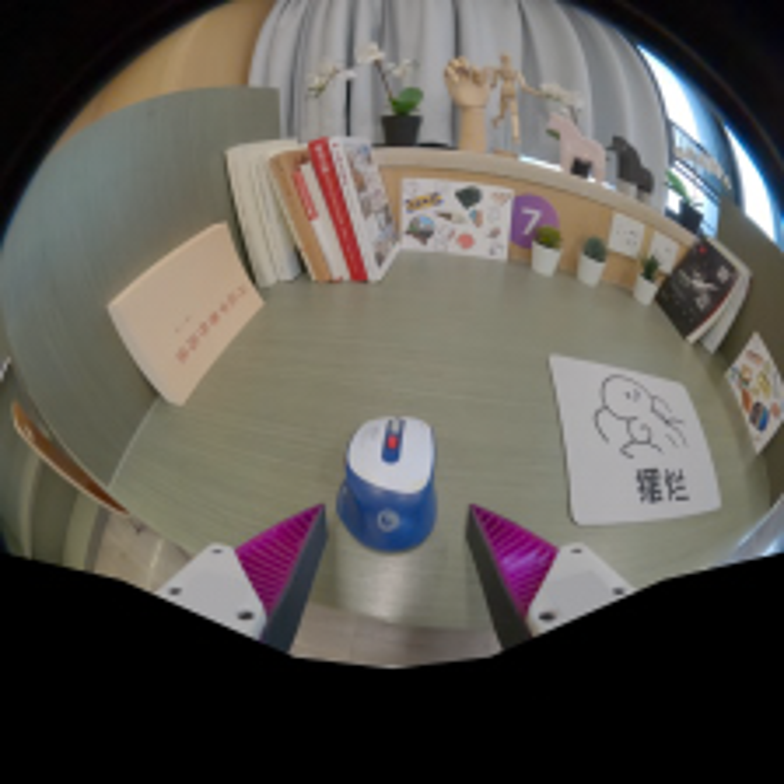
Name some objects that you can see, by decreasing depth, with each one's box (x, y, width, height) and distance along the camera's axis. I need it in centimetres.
sticker sheet: [399, 178, 115, 84], 50.7 cm
small potted plant: [532, 224, 32, 52], 46.2 cm
small potted plant: [578, 238, 28, 49], 45.3 cm
beige book: [270, 147, 62, 137], 32.7 cm
red book: [308, 136, 60, 144], 31.3 cm
beige book: [108, 224, 154, 182], 29.1 cm
blue and white device: [336, 416, 102, 137], 18.9 cm

